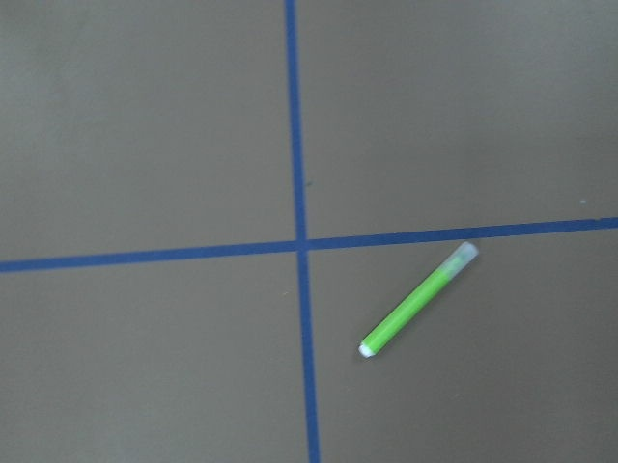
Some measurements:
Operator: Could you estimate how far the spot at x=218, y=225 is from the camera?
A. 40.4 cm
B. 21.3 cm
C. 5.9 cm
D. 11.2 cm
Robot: A.
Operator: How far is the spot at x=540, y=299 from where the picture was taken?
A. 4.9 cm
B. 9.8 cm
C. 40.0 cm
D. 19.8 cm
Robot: C.
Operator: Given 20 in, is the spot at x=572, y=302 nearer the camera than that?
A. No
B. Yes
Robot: B.
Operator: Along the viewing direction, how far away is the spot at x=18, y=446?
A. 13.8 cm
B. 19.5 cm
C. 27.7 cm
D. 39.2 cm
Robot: D.
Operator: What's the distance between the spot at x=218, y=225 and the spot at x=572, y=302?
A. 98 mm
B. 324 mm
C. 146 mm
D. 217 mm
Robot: B.
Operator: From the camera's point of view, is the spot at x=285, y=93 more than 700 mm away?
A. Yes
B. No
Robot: B.
